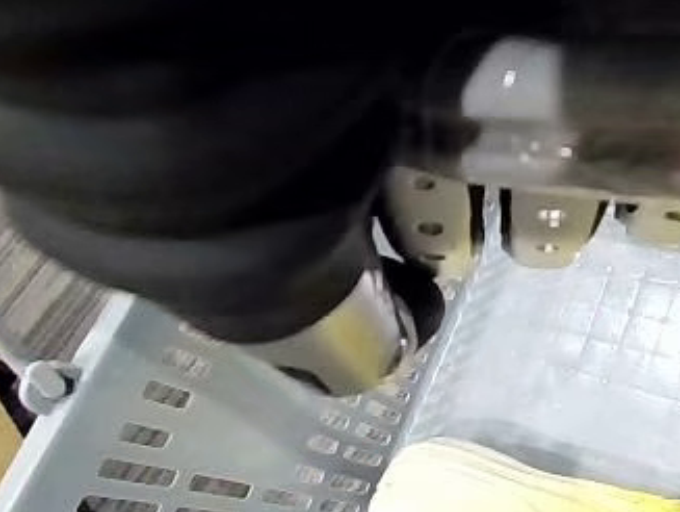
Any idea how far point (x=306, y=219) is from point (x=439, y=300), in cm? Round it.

5

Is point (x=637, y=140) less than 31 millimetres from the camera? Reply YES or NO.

NO

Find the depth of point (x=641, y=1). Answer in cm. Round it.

6

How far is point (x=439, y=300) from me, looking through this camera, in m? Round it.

0.12

